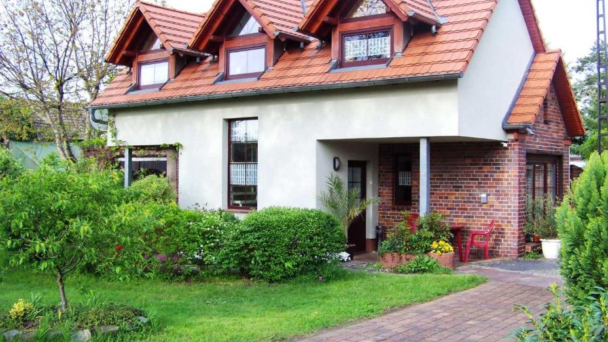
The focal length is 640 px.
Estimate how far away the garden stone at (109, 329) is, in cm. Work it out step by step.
Opposite edges: (96, 331), (119, 328)
Actual size: about 26.2 cm
Size in the image = sqrt((119 - 96)^2 + (331 - 328)^2) = 23 px
Distance from the camera = focal length * actual size / size in the image = 640 * 26.2 / 23 = 729.0 cm
